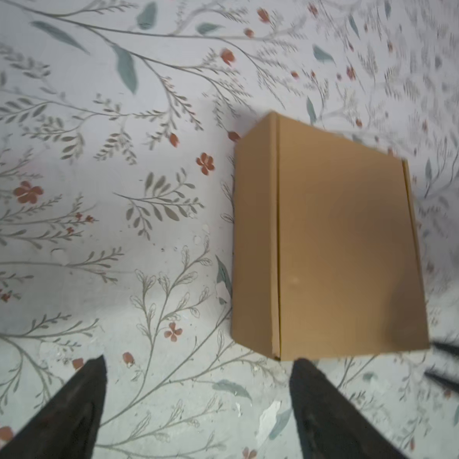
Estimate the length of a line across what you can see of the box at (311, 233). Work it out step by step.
True size ≈ 15.5 cm
Edge pixels: (234, 238), (415, 228)
Apparent size = √((415 − 234)² + (238 − 228)²) = 181 px
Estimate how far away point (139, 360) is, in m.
0.170
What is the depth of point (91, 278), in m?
0.168
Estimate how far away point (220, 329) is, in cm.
19.4
